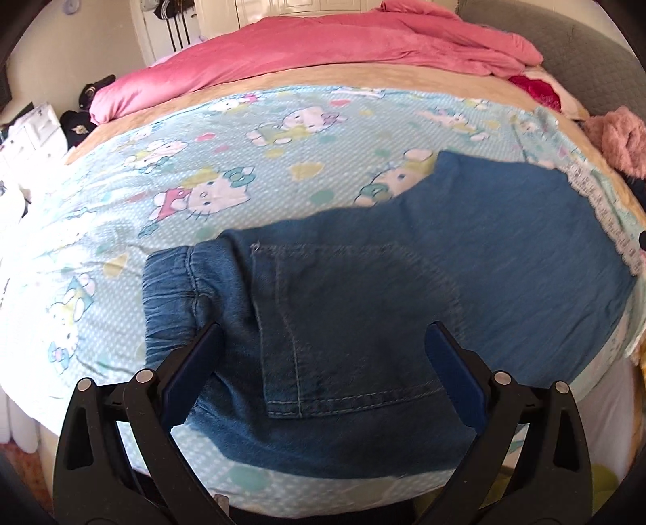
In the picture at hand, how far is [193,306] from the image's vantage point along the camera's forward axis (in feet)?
0.363

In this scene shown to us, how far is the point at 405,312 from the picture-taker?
0.130m

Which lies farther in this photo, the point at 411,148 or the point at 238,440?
the point at 411,148

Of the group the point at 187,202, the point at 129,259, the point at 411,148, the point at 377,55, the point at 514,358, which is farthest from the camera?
the point at 377,55

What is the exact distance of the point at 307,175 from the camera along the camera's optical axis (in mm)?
235

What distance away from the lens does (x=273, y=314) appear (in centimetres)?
11.9

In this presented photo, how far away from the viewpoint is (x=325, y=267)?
144mm

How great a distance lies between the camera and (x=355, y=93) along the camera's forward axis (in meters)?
0.358

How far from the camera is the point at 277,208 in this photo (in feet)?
0.695

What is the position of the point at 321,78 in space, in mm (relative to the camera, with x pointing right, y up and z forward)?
(-2, 390, 440)

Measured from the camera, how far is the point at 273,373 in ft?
0.341

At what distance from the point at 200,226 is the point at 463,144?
0.327 metres

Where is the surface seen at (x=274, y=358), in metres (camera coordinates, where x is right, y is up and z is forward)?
(-0.022, -0.047, 0.108)

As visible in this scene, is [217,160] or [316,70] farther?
[316,70]

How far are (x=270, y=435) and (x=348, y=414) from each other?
3.7 cm

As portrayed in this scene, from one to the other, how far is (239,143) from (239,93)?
0.753 feet

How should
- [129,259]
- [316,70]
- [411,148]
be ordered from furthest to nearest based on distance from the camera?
[316,70] → [411,148] → [129,259]

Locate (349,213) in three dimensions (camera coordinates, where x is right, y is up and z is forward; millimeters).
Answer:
(19, 31, 176)

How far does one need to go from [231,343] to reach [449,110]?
45.5cm

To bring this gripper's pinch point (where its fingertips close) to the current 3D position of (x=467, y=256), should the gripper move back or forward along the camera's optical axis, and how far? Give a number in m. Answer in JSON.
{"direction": "forward", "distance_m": 0.022}

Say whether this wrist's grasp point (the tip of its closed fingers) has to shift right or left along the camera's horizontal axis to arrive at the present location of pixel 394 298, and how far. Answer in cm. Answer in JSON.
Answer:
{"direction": "right", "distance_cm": 4.1}

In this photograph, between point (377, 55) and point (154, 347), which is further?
point (377, 55)

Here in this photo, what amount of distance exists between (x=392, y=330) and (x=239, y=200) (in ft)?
0.585

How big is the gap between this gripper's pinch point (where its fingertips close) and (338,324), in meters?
0.011

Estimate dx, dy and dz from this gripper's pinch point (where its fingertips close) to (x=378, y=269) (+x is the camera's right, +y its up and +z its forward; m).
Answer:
(0.033, 0.027, 0.016)

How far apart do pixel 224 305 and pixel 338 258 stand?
0.233 ft

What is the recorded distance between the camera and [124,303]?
15.7 cm
